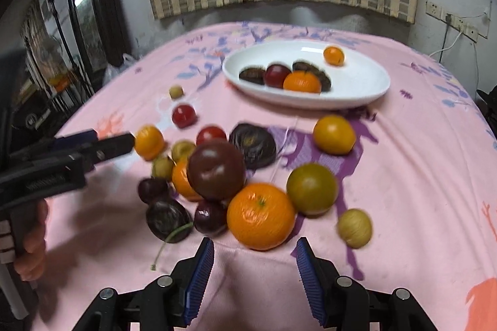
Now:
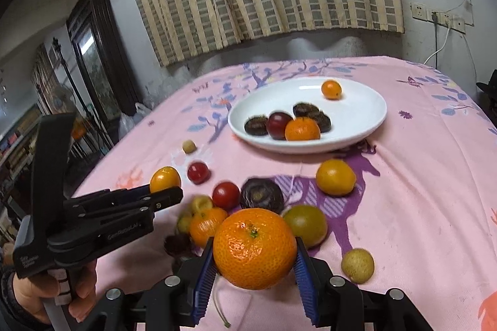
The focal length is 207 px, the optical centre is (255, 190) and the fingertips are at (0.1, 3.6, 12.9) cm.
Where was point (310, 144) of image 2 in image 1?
[310, 97]
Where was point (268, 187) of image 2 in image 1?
[260, 134]
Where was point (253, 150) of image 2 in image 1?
[246, 99]
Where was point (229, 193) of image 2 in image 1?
[215, 138]
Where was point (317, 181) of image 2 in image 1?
[314, 135]
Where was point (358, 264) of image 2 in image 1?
[357, 225]
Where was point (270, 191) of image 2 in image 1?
[262, 137]
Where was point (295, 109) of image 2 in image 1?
[295, 66]
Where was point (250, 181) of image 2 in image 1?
[241, 126]
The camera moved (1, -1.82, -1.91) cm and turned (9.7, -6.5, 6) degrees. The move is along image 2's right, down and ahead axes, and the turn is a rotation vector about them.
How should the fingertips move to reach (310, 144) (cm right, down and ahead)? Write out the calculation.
Match in image 1: (310, 97)
Lens distortion: too large to triangulate
Estimated depth ≈ 21.3 cm
Right of the camera ≈ 5.9 cm
Down from the camera ≈ -5.0 cm
Offset = (right, down, depth) - fingertips = (5.9, -5.0, 21.3) - (0.1, 3.6, 12.9) = (5.8, -8.6, 8.4) cm
Would the fingertips close on that exact spot? no
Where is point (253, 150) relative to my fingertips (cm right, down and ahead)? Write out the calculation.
Match in image 1: (246, 99)
Lens distortion: too large to triangulate
Estimated depth ≈ 28.6 cm
Right of the camera = (x - centre x) × depth / focal length = (253 - 255) × 28.6 / 207 = -0.3 cm
Down from the camera = (y - centre y) × depth / focal length = (150 - 190) × 28.6 / 207 = -5.5 cm
Offset = (right, down, depth) - fingertips = (-0.3, -5.5, 28.6) - (0.1, 3.6, 12.9) = (-0.4, -9.1, 15.7) cm
Would the fingertips close on that exact spot? no
